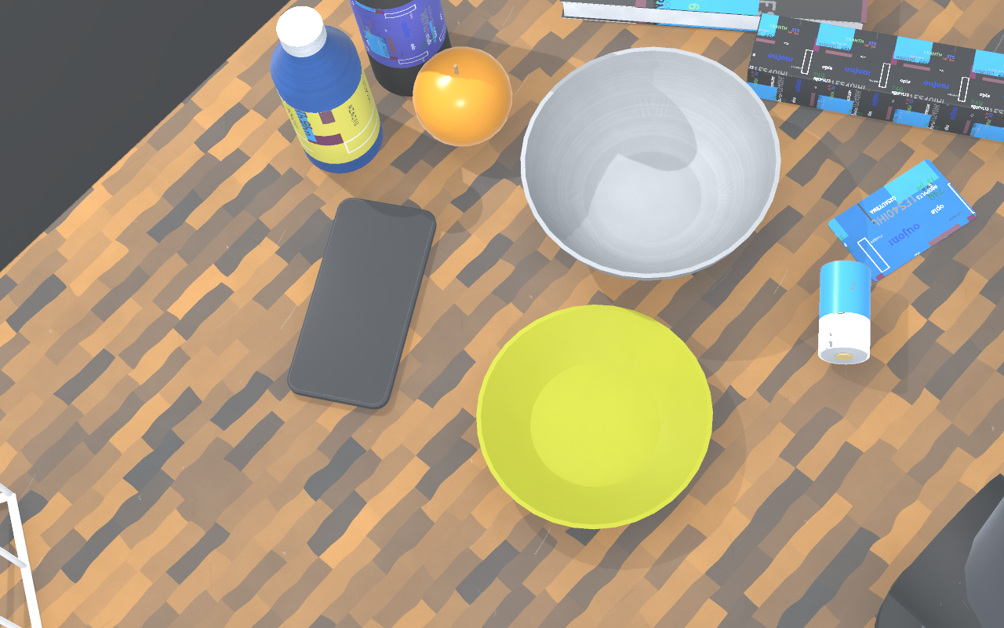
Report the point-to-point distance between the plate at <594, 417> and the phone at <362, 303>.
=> 17.9 cm
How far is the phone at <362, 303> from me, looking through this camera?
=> 112.0 cm
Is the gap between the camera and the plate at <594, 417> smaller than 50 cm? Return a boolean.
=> false
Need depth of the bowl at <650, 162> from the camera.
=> 114.4 cm
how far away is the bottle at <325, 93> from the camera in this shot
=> 107.2 cm
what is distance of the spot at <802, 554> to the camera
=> 103.3 cm
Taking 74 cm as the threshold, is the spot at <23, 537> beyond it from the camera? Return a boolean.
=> true
